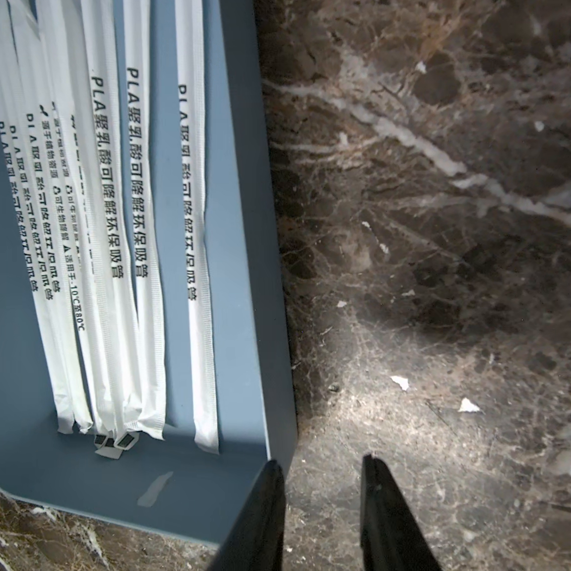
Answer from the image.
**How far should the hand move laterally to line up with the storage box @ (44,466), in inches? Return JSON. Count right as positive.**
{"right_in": -6.4}

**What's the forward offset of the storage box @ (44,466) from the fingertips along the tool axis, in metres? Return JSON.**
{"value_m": 0.066}

